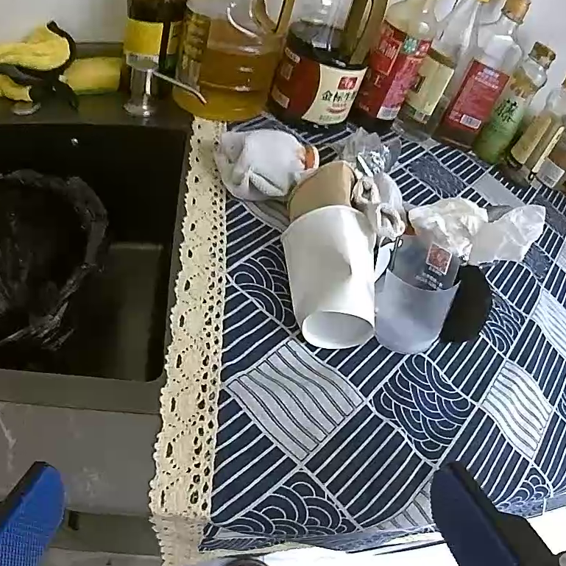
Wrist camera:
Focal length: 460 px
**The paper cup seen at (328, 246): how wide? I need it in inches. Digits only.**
2.5

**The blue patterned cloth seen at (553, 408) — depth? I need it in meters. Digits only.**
0.368

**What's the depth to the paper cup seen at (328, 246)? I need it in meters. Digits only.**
0.325

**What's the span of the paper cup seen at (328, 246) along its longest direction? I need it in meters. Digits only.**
0.108

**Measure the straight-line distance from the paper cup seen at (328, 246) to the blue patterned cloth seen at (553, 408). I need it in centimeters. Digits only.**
27.6

